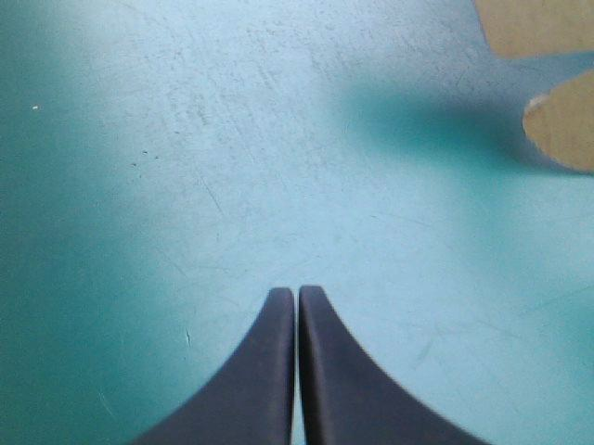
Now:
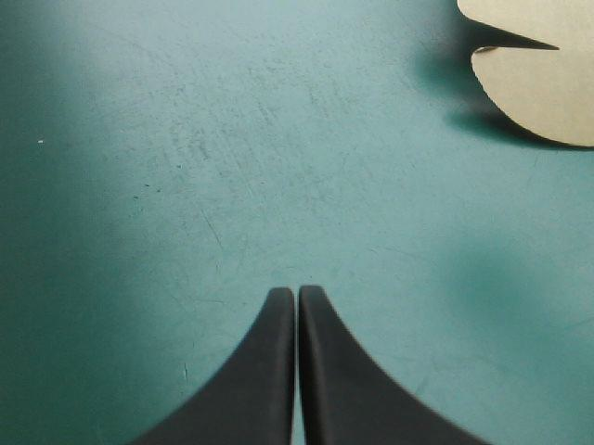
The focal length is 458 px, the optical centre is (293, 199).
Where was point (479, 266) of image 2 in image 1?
[484, 232]
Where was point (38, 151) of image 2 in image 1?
[32, 117]
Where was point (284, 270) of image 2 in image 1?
[286, 237]
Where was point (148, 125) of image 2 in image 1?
[145, 90]
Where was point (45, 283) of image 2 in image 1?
[44, 250]
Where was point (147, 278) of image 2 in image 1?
[147, 245]
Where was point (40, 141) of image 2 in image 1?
[34, 107]
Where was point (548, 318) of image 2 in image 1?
[554, 283]
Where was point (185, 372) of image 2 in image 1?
[187, 338]
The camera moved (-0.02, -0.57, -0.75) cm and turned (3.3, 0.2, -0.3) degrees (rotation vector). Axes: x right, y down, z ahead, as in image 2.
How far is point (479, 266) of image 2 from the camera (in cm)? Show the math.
Same point in image 1: (484, 232)
Lens distortion: small
With the camera's turn undone = (484, 232) rotated by (-3.3, -0.2, 0.3) degrees = (483, 260)
Disparity in y = 260 - 266 = -6 px, too small to triangulate
Estimated depth ≈ 34.6 cm
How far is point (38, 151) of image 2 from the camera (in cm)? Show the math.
Same point in image 1: (32, 117)
Lens distortion: small
With the camera's turn undone = (32, 117) rotated by (-3.3, -0.2, 0.3) degrees = (33, 142)
Disparity in y = 142 - 151 = -9 px, too small to triangulate
Estimated depth ≈ 37.8 cm
